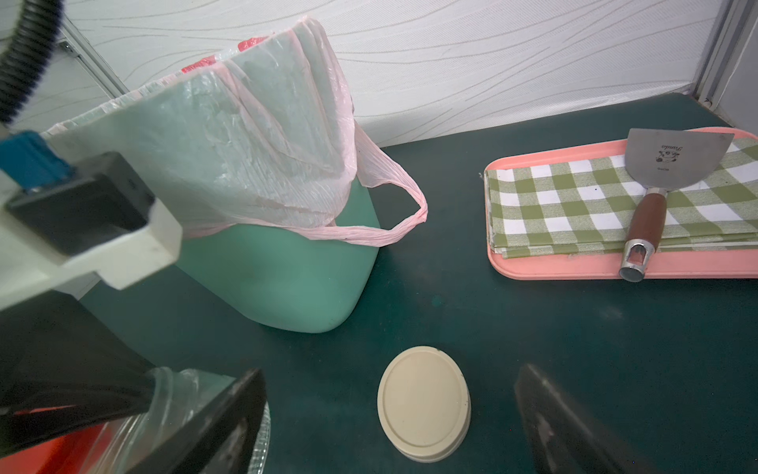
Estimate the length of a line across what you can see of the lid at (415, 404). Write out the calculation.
Actual span ≈ 7.8 cm
Endpoints: (377, 404), (469, 404)
Apparent span = 469 - 377 = 92 px
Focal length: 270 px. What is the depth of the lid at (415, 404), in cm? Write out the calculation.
Distance from the camera = focal length * actual span / apparent span = 270 * 7.8 / 92 = 22.9 cm
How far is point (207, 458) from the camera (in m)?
0.07
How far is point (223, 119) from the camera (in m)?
0.17
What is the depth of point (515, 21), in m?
0.45
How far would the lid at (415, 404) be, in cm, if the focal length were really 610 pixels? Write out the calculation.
Distance from the camera = focal length * actual span / apparent span = 610 * 7.8 / 92 = 51.7 cm
